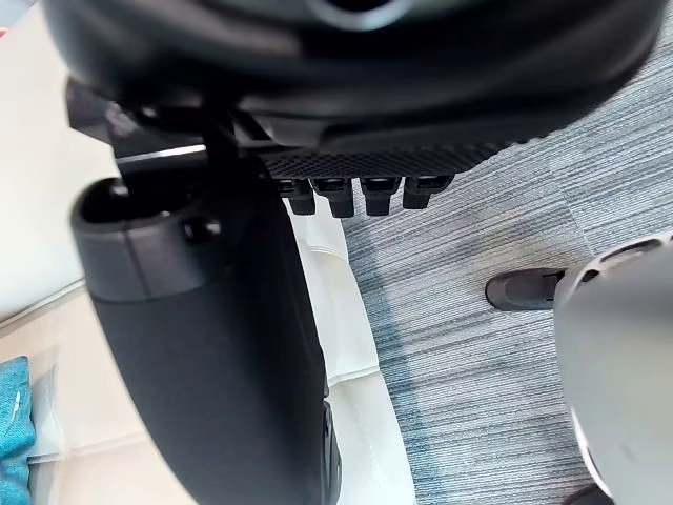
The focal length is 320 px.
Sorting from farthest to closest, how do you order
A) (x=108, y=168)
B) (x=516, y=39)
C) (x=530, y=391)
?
1. (x=530, y=391)
2. (x=108, y=168)
3. (x=516, y=39)

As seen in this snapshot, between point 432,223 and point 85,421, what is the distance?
58.2 cm

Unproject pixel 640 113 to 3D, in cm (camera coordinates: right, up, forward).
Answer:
(47.3, 23.1, 49.5)

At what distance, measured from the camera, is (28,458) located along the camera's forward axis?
1.281 ft

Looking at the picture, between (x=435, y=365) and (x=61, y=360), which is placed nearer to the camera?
(x=61, y=360)

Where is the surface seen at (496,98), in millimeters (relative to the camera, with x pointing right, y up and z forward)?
(22, 23, 46)

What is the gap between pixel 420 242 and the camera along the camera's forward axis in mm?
608

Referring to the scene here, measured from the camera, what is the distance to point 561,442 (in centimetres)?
49.1

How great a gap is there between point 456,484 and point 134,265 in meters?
0.662

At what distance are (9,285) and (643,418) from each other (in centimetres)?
61.8

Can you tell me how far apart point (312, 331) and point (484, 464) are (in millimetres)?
602

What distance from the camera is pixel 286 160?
6.5cm

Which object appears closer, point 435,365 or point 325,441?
point 325,441

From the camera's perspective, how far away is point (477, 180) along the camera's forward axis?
0.581 m

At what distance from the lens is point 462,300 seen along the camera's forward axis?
565mm

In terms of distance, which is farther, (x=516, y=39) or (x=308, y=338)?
(x=308, y=338)

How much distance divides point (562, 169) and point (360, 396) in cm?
49.0

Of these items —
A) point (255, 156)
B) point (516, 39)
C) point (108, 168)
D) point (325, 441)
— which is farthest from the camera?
point (108, 168)

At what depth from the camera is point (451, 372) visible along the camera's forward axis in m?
0.558

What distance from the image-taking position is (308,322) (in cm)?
7.5

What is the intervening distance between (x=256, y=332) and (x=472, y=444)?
24.10 inches

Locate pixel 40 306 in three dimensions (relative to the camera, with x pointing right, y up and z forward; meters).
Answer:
(-0.414, -0.067, 0.425)

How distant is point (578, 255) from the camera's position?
0.504 meters
